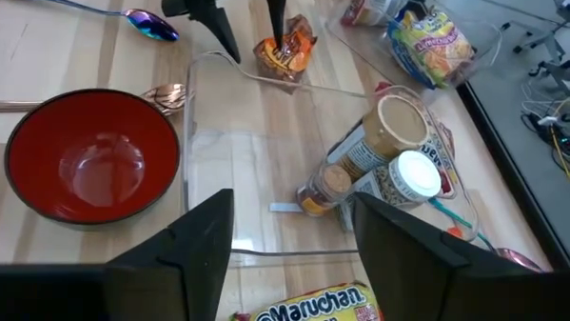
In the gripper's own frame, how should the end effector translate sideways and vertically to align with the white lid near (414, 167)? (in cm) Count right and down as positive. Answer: [11.9, 5.3]
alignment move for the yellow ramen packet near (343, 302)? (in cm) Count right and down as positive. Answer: [5.5, 15.6]
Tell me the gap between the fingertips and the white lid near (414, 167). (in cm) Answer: 20.0
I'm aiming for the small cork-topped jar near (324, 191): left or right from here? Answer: right
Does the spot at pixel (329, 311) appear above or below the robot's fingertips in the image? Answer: below
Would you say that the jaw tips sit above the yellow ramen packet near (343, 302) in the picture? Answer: yes
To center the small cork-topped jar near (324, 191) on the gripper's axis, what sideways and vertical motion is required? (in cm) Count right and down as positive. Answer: [4.6, 8.8]
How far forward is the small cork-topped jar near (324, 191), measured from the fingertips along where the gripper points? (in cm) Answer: 17.2
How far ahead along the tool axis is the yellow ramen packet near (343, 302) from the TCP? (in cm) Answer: 10.3
